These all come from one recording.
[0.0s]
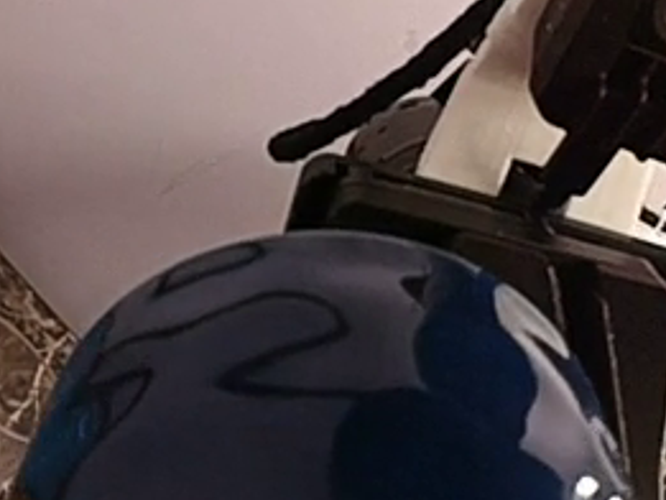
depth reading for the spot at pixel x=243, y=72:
0.77 m.
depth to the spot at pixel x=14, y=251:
0.82 m.
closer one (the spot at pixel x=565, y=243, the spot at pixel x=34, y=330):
The spot at pixel x=565, y=243.
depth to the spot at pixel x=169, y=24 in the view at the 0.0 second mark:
0.76 m.
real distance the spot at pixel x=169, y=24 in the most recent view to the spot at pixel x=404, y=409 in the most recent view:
0.73 m.
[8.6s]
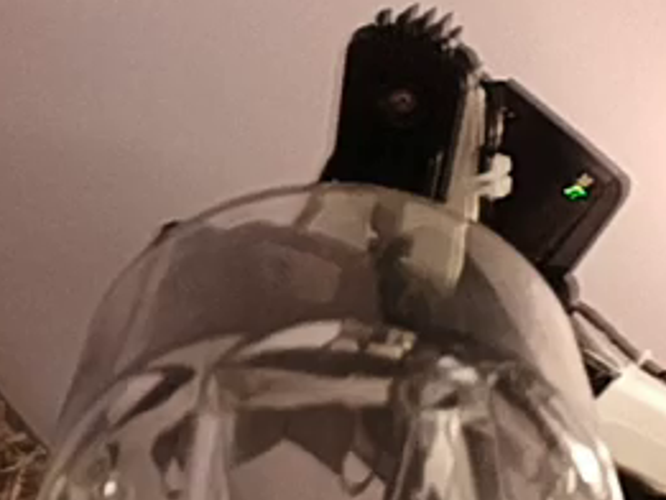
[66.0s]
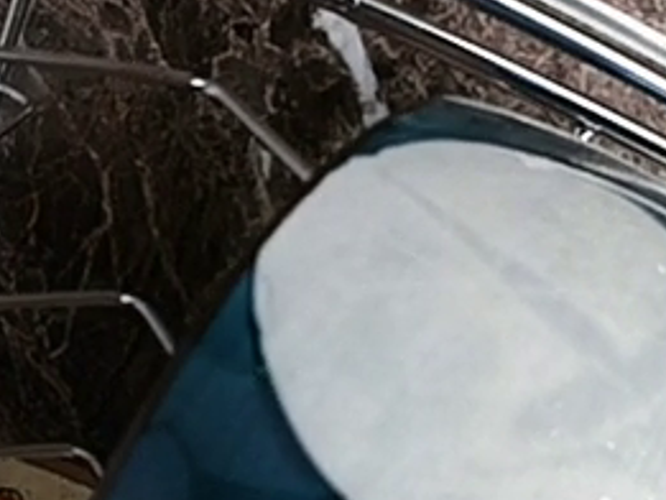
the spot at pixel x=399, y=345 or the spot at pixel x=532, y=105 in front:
The spot at pixel x=399, y=345.
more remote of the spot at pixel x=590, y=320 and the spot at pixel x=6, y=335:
The spot at pixel x=6, y=335.
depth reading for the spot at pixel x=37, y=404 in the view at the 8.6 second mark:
0.79 m.
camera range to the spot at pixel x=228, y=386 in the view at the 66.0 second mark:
0.07 m.
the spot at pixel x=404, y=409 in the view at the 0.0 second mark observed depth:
0.09 m.
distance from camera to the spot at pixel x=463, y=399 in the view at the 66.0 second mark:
0.06 m.
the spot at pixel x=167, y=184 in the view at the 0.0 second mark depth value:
0.80 m.
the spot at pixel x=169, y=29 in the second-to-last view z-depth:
0.73 m.
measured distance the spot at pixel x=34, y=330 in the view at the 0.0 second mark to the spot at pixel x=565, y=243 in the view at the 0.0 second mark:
0.62 m.
